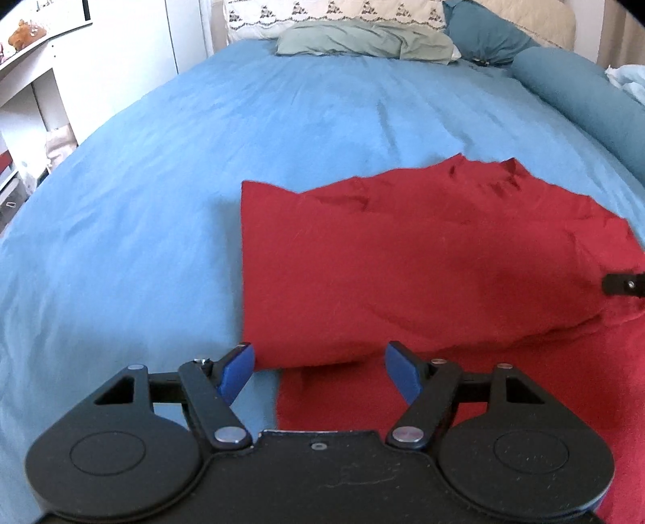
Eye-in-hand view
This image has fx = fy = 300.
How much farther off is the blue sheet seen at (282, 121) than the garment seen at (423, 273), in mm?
198

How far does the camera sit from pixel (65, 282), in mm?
205

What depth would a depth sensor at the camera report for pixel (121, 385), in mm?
78

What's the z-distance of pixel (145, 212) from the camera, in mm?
264

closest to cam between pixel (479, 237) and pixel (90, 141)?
pixel (479, 237)

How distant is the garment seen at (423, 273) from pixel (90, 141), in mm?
609

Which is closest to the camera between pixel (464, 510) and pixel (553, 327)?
pixel (464, 510)

